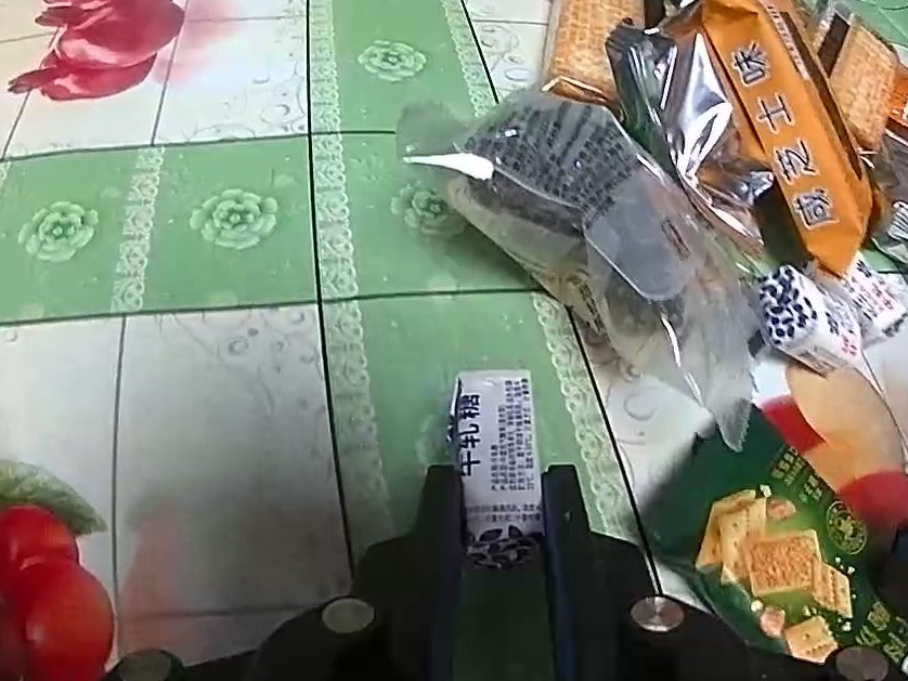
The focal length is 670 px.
Can I get the width of the small white nougat candy? Measure in centimeters. 1.4
